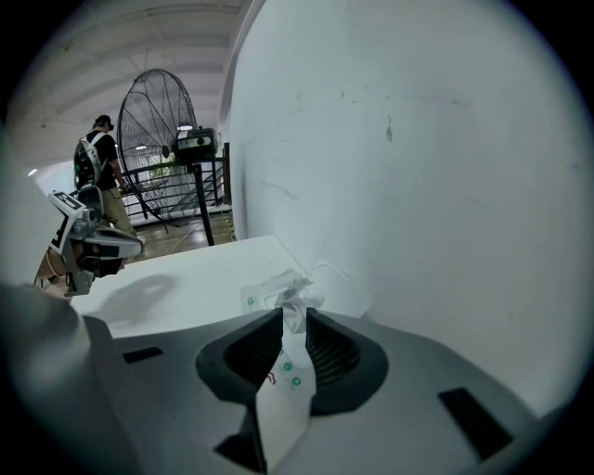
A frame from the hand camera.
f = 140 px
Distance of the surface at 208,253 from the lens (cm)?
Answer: 31.1 cm
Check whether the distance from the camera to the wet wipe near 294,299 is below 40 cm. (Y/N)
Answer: Y
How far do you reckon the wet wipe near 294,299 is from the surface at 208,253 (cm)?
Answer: 25.9 cm
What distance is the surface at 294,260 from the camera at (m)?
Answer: 0.318 m
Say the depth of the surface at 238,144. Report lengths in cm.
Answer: 77.7 cm
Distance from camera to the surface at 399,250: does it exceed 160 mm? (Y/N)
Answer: N
